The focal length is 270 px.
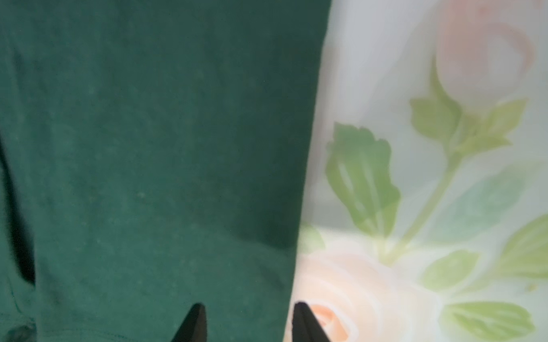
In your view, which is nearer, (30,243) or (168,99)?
(168,99)

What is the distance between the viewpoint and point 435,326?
147 millimetres

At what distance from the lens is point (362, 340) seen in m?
0.154

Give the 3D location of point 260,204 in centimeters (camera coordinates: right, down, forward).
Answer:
(-0.7, 1.5, 12.8)

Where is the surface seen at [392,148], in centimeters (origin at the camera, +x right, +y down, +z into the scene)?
(4.9, -0.9, 11.8)

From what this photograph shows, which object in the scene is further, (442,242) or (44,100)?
(442,242)

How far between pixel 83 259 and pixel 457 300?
0.190 m

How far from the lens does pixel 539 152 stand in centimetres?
11.6

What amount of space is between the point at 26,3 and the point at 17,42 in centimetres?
1.6

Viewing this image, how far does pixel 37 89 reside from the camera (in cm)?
10.9

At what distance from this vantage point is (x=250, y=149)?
0.119m

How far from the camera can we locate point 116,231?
132 mm

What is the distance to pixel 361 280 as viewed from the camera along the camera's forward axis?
0.141 metres

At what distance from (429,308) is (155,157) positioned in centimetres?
14.9

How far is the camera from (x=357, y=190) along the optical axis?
0.411 feet

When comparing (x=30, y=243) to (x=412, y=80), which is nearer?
(x=412, y=80)

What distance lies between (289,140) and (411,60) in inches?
2.13

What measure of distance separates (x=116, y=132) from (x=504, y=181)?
6.57 inches

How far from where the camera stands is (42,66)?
10.6 cm

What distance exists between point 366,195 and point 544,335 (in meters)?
0.108

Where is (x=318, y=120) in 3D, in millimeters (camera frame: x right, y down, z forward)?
(18, -20, 115)
